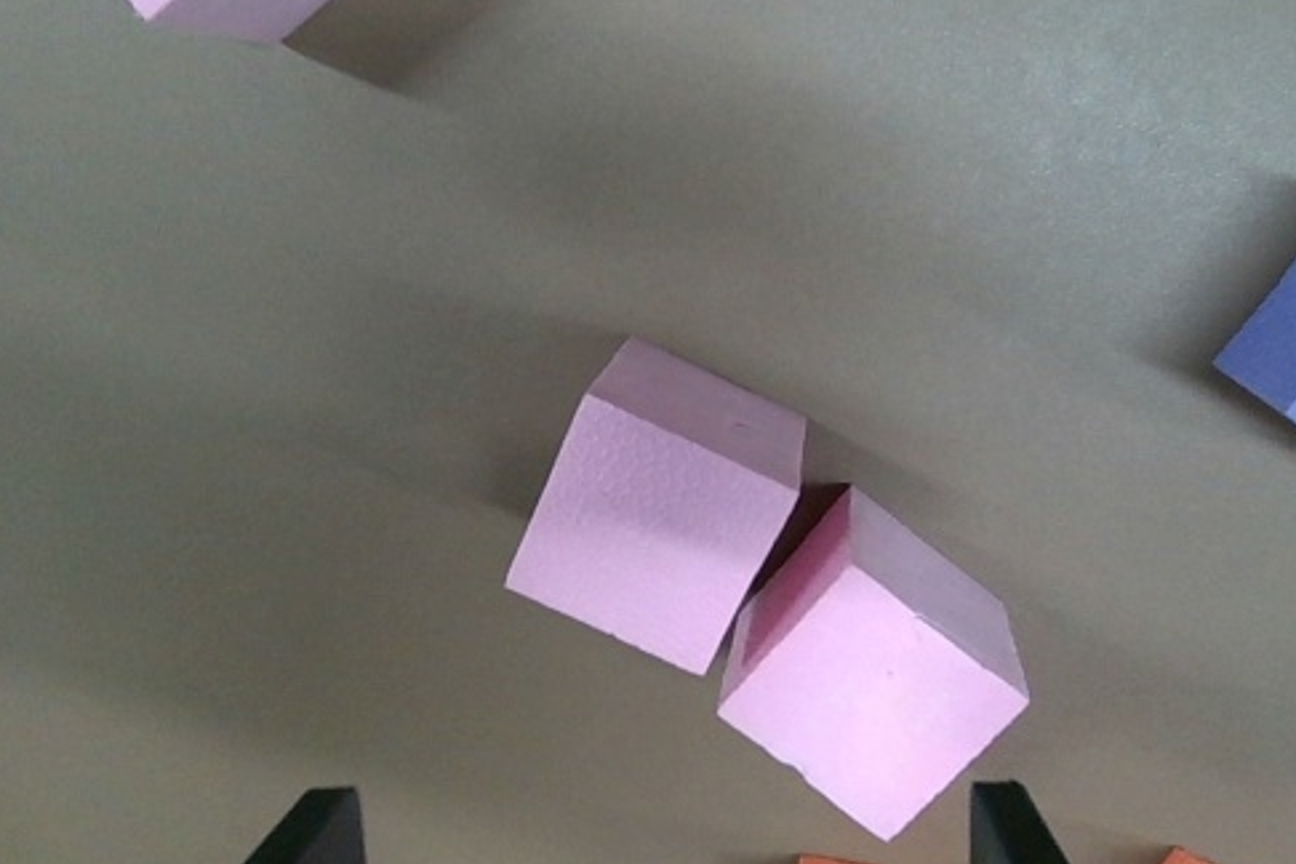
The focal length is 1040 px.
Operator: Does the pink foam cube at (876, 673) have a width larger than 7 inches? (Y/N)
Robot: N
